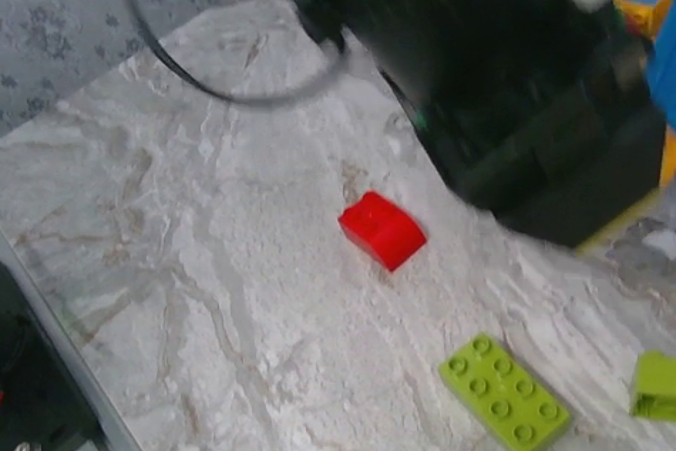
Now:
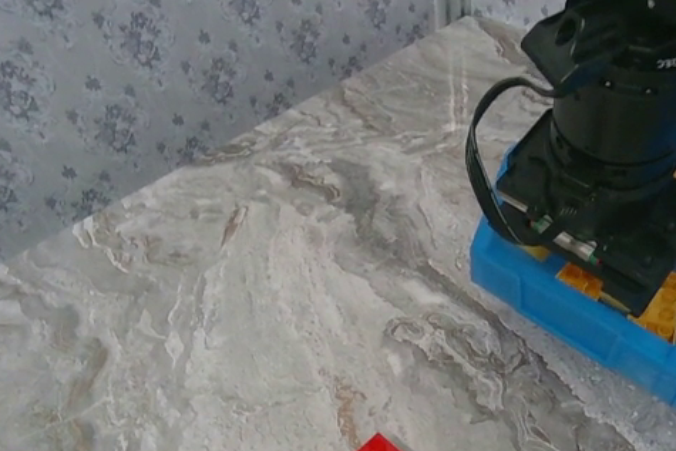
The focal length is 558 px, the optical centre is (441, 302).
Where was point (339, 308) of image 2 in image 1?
[348, 107]
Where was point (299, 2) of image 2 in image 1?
out of view
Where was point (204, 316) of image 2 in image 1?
[231, 124]
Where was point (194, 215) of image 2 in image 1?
[221, 47]
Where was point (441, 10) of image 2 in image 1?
out of view
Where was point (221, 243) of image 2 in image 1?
[245, 67]
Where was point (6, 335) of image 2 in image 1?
[72, 152]
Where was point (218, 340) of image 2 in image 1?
[244, 141]
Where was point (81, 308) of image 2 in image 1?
[130, 127]
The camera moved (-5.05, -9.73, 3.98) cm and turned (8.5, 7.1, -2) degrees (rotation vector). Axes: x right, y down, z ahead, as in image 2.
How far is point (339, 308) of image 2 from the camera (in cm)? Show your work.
In image 1: (348, 107)
Lens distortion: small
With the camera's turn undone = (348, 107) rotated by (-8.5, -7.1, 2) degrees = (286, 188)
Shift in y = 188 - 308 = -120 px
Pixels from centre = 188 - 302 = -114 px
Depth = (focal length * move down - pixels from centre * move ahead) / shift = (558 * (-9.73) - (-114) * 3.98) / (-120) = (-5429.34 - (-453.72)) / (-120) = -4975.62 / (-120) = 41.5 cm
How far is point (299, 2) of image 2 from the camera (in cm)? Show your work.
In image 1: out of view, so can't triangulate
Depth by eye ~ 61.0 cm
